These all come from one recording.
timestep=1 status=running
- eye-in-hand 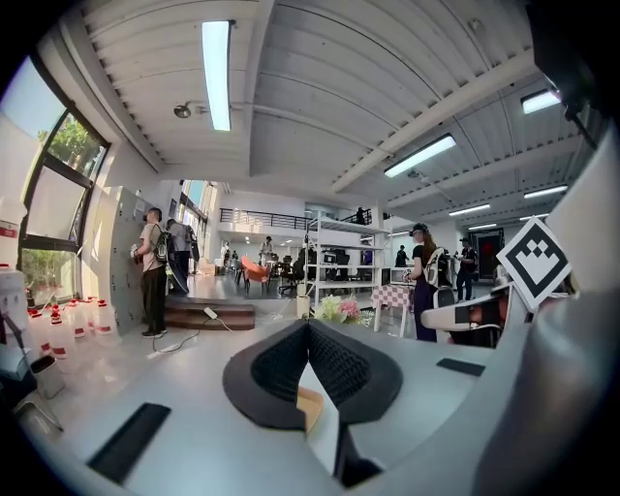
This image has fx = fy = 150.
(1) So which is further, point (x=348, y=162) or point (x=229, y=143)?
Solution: point (x=348, y=162)
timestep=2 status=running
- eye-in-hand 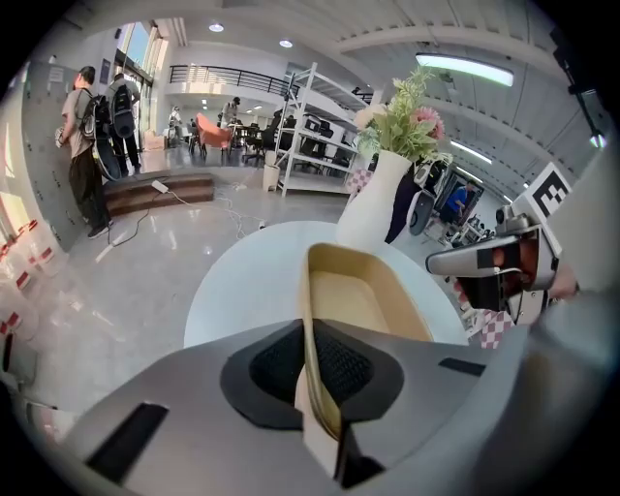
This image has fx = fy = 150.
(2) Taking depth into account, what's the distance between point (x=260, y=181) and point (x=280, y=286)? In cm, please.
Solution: approx. 259 cm
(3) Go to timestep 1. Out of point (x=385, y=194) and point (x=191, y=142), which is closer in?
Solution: point (x=191, y=142)
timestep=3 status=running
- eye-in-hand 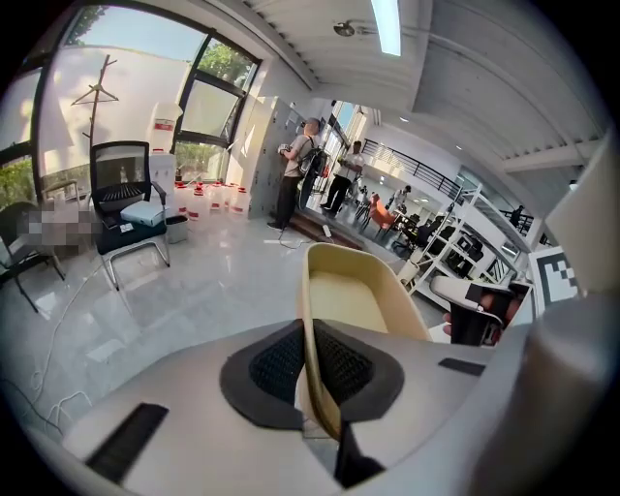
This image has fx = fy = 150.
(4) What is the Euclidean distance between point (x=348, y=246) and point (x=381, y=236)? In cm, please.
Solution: approx. 138 cm
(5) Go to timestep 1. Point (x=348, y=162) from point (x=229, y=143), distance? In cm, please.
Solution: approx. 206 cm
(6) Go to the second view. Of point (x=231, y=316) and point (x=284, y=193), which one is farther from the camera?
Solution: point (x=284, y=193)
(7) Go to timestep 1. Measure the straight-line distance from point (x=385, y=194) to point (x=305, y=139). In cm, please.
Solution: approx. 258 cm
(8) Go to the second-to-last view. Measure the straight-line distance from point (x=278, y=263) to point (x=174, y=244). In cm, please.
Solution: approx. 127 cm
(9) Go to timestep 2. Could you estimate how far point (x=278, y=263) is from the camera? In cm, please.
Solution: approx. 23 cm
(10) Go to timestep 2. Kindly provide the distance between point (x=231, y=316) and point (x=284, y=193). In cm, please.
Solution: approx. 228 cm
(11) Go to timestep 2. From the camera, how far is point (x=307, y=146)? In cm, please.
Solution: approx. 265 cm
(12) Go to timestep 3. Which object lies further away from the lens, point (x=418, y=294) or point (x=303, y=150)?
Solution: point (x=418, y=294)
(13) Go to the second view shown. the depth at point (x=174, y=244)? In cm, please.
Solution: approx. 97 cm
